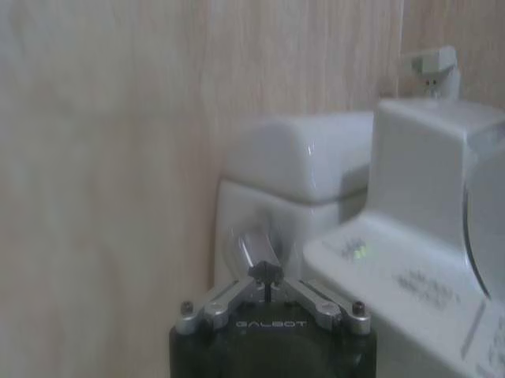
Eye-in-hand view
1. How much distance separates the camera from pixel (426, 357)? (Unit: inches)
4.8 inches
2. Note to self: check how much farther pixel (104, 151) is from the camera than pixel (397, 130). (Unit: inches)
2.5 inches
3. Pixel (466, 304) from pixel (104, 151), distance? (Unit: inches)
12.4 inches
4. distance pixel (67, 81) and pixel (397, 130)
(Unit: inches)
11.7 inches
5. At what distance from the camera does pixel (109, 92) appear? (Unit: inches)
10.6 inches
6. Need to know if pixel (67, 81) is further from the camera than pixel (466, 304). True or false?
true
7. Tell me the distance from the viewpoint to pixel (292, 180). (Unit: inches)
10.1 inches
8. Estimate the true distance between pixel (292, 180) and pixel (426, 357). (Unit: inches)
6.2 inches
